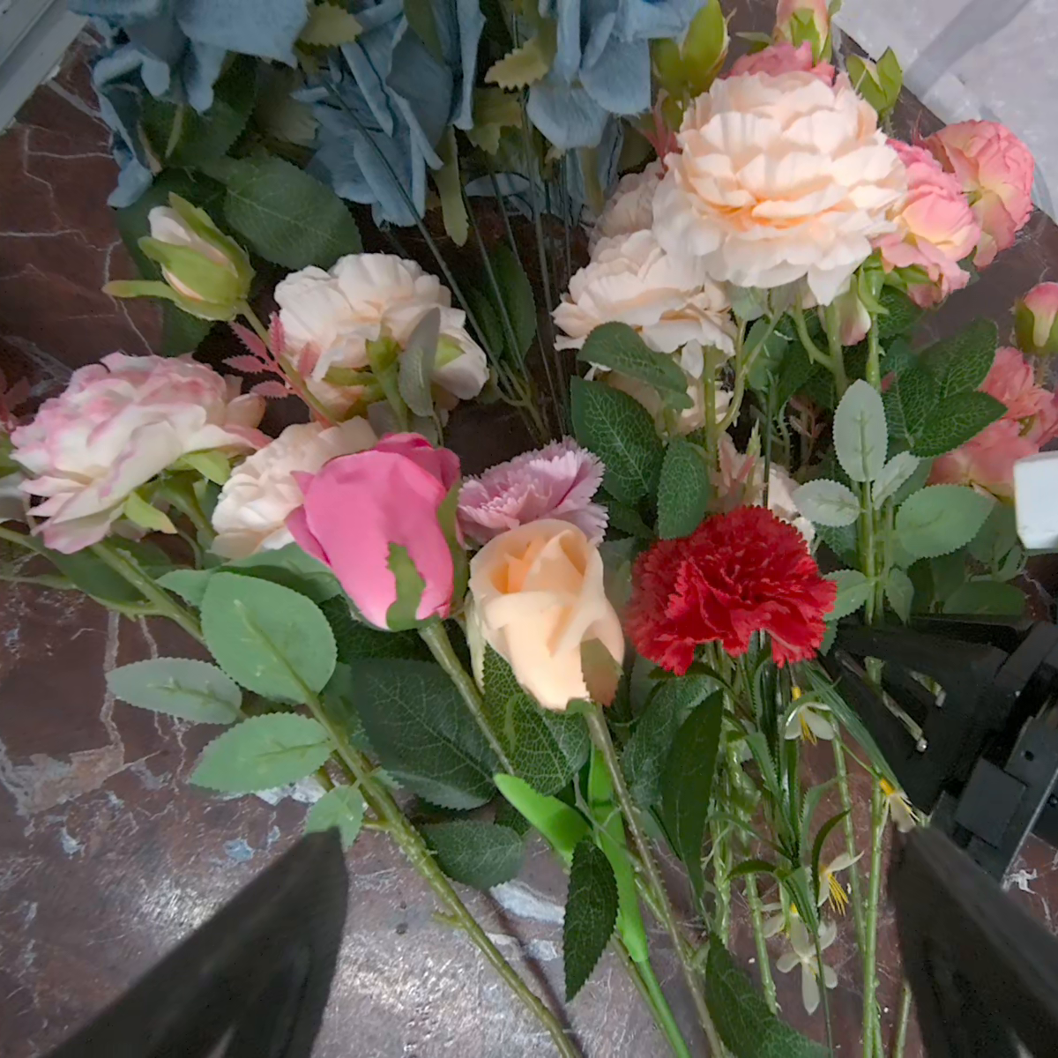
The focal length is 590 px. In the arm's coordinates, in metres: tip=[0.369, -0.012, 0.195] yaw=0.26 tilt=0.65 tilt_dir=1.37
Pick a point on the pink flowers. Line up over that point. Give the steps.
Pink flowers: at (778, 183)
Where the gripper would land: (511, 716)
Gap right in the image ≈ 0.062 m
Gap up in the image ≈ 0.148 m
Image right, in the arm's axes = (cos(yaw), sin(yaw)) = (cos(0.26), sin(0.26)) = (0.966, 0.257)
Image up, in the arm's axes = (-sin(yaw), cos(yaw)) = (-0.257, 0.966)
Move = gap right * image right + gap up * image up = 0.062 * (0.966, 0.257) + 0.148 * (-0.257, 0.966) = (0.022, 0.159) m
New position = tip + move = (0.369, -0.012) + (0.022, 0.159) = (0.391, 0.147) m
Length of the move = sqrt(0.022^2 + 0.159^2) = 0.161 m
Lined up already (within 0.02 m)? 0.161 >= 0.02, so no
